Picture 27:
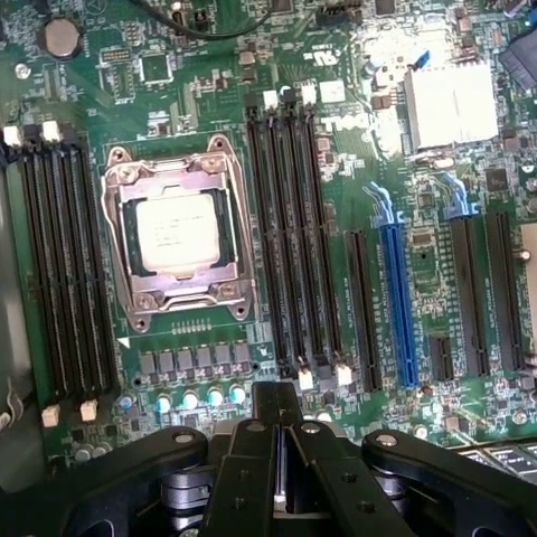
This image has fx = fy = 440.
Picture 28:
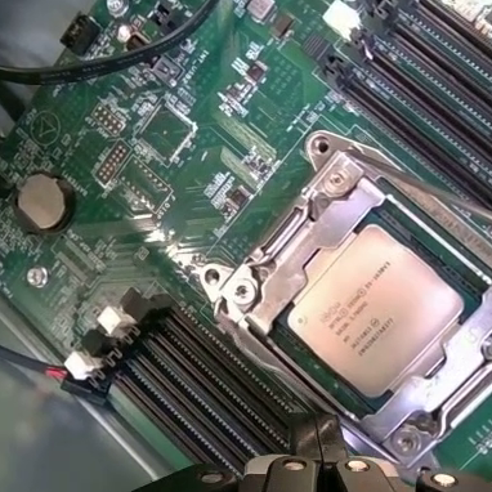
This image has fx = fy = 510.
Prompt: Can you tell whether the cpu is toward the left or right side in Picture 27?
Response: Left.

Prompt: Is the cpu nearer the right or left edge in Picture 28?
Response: Right.

